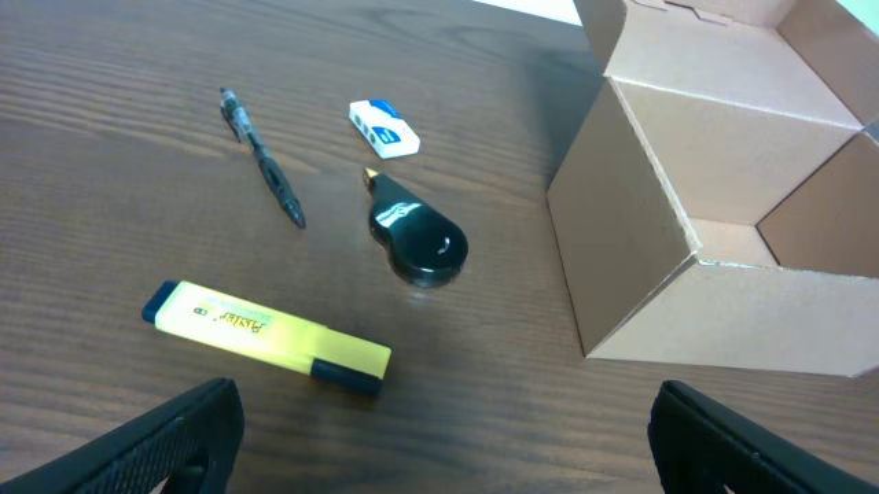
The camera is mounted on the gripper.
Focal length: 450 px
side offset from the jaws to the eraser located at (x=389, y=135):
1.5 in left
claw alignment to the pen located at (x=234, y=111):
5.7 in left / 0.9 in up
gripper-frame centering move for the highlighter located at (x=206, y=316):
4.3 in left / 1.9 in down
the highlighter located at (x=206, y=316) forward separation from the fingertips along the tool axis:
4.0 in
